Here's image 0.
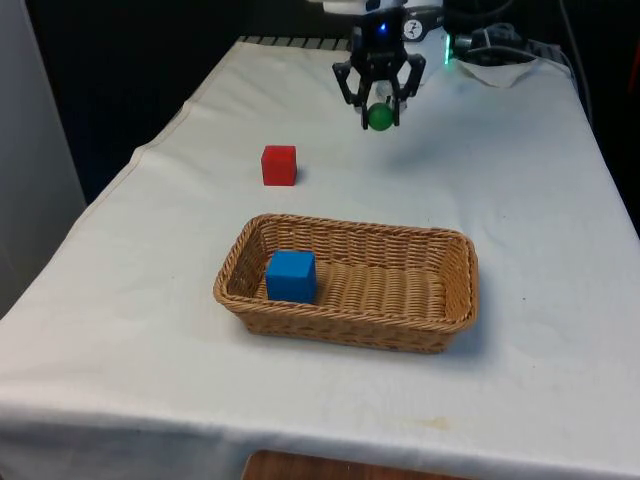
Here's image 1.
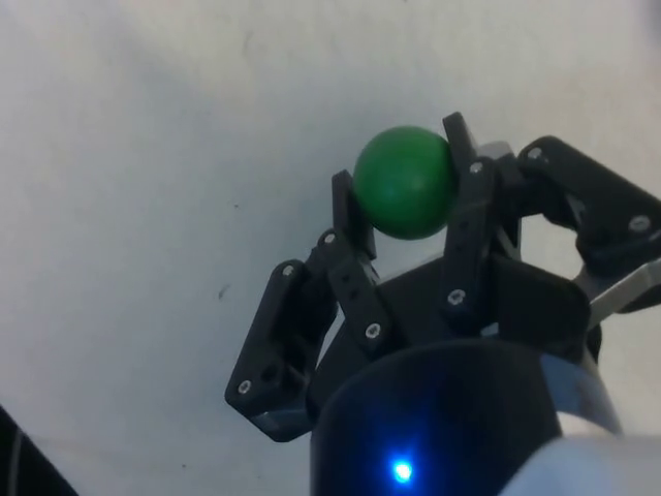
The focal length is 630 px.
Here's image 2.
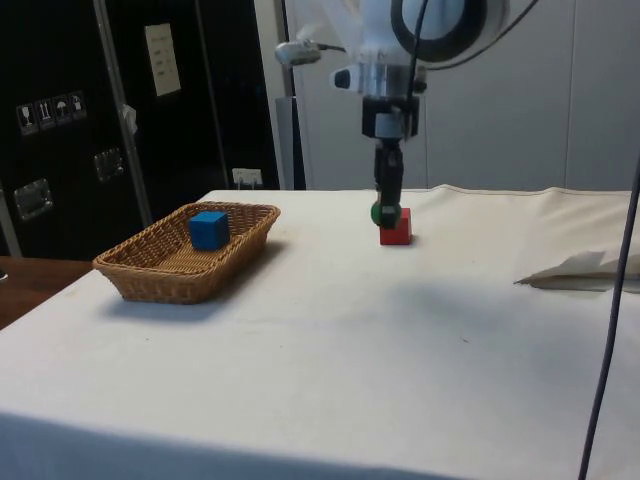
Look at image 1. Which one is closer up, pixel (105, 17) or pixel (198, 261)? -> pixel (105, 17)
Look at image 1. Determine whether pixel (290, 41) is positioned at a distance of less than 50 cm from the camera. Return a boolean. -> True
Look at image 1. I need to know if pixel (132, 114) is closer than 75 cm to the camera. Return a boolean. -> True
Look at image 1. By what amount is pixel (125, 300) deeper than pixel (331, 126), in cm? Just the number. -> 9.2
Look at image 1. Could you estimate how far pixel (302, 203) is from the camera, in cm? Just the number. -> 37.9
